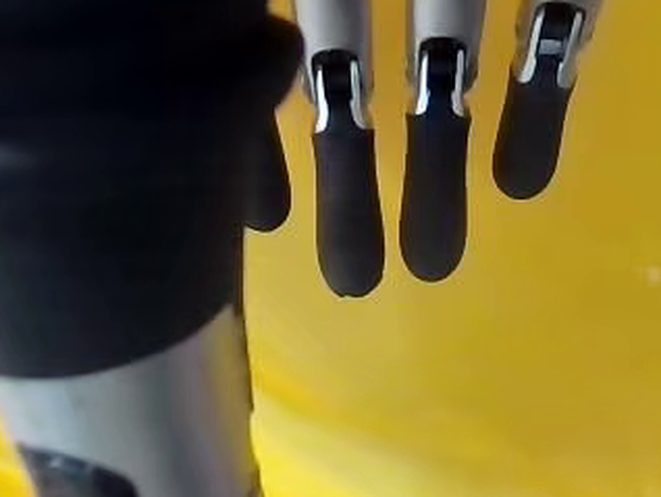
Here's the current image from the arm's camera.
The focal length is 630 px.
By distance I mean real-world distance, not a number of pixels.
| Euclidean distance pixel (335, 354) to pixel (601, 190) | 3.7 inches. |
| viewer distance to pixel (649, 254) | 6.7 inches. |
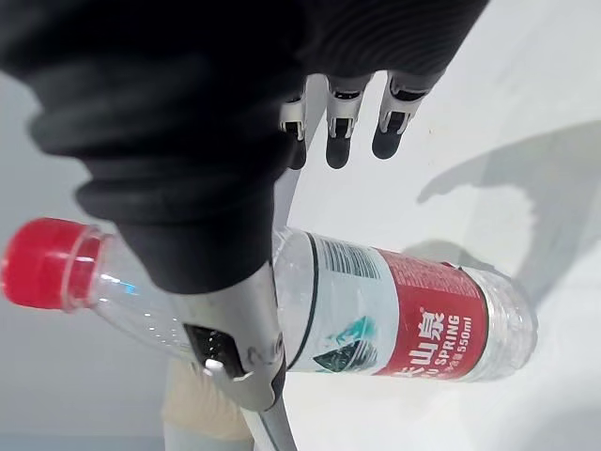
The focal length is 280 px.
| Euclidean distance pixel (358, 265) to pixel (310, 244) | 0.8 inches. |
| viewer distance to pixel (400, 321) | 4.4 inches. |
